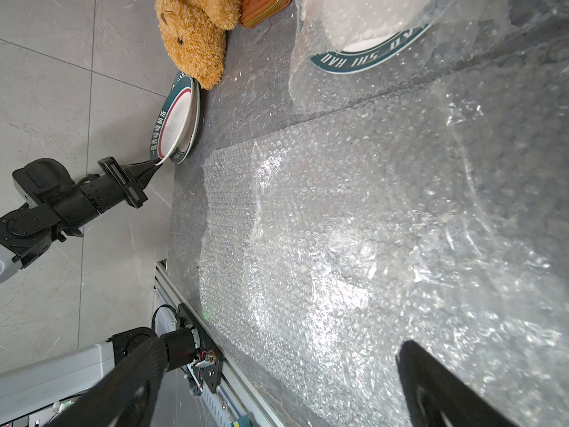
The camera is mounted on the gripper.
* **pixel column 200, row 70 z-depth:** 43.9 centimeters
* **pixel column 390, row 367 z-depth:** 20.6 centimeters
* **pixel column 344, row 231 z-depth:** 24.5 centimeters
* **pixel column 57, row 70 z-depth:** 51.9 centimeters
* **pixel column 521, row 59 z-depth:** 15.2 centimeters
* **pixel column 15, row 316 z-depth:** 53.9 centimeters
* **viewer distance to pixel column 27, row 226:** 37.6 centimeters
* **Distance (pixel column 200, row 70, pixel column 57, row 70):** 34.5 centimeters
